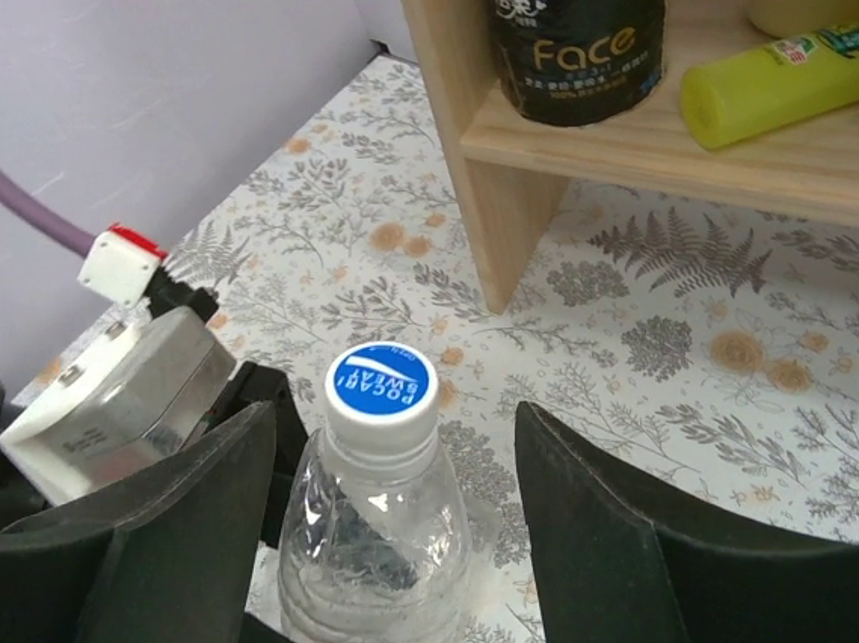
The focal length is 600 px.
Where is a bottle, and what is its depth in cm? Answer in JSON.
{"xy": [376, 539], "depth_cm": 17.1}
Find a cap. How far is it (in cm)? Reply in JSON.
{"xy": [379, 384], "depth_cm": 15.0}
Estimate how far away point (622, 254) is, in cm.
56.2
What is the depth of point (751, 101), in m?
0.302
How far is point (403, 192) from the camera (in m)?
0.685
